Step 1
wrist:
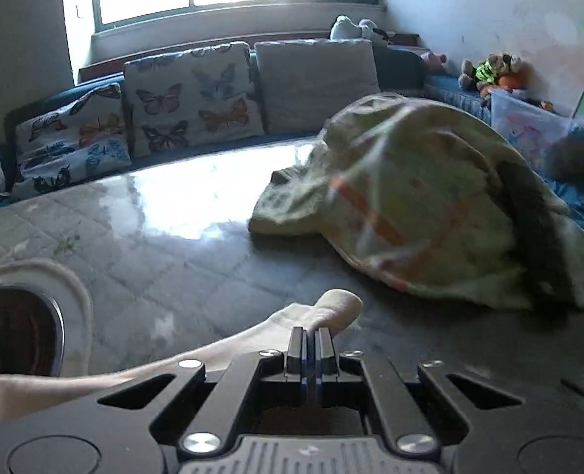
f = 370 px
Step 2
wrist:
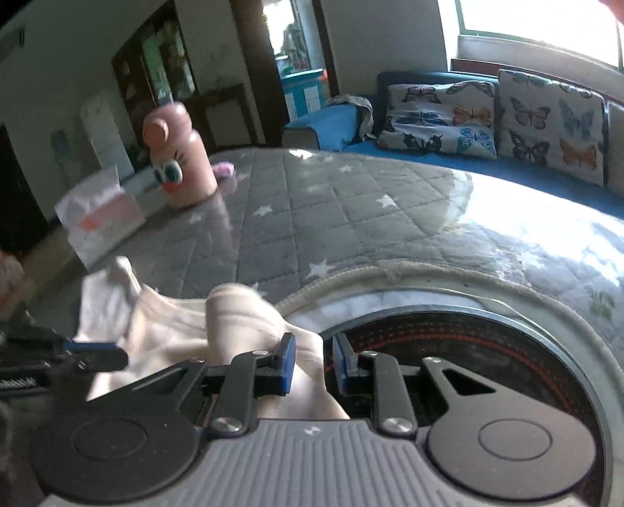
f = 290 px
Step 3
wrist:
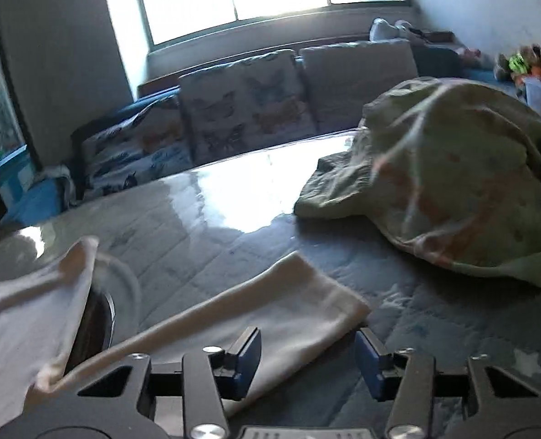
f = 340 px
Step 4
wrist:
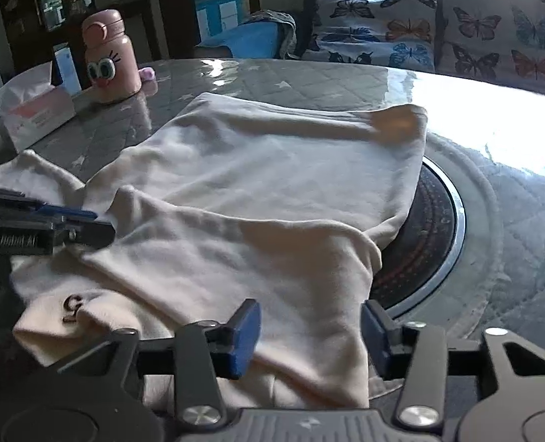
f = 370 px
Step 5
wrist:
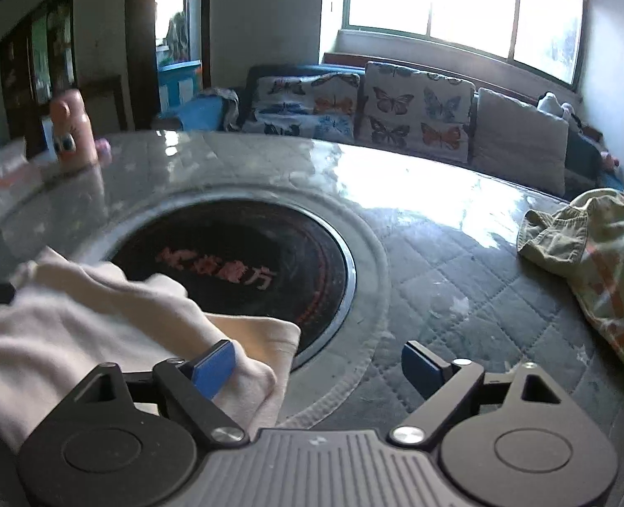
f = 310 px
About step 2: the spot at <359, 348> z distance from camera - 6.7 inches.
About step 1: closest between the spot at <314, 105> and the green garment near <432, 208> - The green garment near <432, 208>.
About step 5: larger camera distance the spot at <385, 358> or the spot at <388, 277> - The spot at <388, 277>.
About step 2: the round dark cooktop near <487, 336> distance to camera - 6.1 inches.
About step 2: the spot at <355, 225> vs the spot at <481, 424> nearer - The spot at <481, 424>.
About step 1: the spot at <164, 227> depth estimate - 13.7 inches.
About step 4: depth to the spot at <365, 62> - 55.4 inches.
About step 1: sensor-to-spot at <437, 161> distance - 10.6 inches.
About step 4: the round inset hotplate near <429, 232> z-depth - 9.2 inches.
